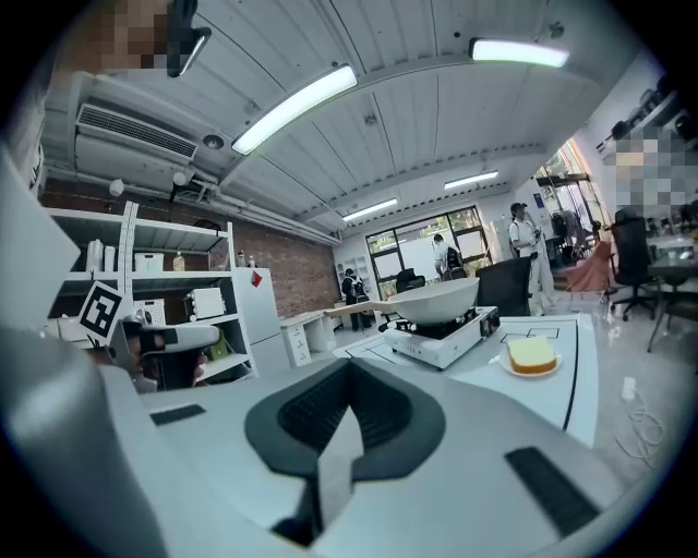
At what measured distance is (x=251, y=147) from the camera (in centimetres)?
116.7

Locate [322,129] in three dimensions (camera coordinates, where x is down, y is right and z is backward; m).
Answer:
(-1.728, -0.314, -1.538)

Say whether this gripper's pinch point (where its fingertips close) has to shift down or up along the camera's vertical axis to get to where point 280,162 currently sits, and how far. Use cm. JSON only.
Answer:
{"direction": "up", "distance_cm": 161.4}

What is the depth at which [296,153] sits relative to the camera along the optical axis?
1818mm

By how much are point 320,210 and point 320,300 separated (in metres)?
2.028

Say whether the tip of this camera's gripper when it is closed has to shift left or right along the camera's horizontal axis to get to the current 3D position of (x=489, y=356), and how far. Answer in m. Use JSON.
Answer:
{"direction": "right", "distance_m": 0.370}

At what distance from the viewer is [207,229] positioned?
1.280 metres

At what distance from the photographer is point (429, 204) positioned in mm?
4046

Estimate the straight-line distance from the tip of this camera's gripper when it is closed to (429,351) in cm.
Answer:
36.0

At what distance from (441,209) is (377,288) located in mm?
2847

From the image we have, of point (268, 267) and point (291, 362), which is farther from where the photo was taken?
point (268, 267)

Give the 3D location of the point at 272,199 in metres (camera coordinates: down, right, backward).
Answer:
(-1.399, -1.413, -2.703)

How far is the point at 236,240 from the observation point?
224.3 cm

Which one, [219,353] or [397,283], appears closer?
[219,353]

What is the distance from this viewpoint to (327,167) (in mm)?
2252

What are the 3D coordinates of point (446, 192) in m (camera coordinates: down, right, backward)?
(-2.152, 2.506, -3.595)

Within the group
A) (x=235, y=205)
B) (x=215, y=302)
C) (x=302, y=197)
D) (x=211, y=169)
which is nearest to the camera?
(x=215, y=302)

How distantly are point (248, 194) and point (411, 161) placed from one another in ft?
9.258

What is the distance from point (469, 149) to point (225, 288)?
13.746 feet

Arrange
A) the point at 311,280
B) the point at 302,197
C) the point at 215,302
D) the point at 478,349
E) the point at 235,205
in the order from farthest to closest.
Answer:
the point at 311,280 → the point at 302,197 → the point at 235,205 → the point at 215,302 → the point at 478,349

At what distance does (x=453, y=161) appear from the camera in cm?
231.6

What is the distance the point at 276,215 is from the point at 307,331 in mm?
2129

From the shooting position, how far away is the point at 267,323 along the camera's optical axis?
1766 mm

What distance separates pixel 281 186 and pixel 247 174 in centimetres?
62.5

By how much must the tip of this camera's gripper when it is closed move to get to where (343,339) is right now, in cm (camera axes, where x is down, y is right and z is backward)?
(125.9, -11.7, -314.9)

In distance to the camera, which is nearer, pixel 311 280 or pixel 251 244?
pixel 251 244

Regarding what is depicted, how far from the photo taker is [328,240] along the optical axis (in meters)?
4.357
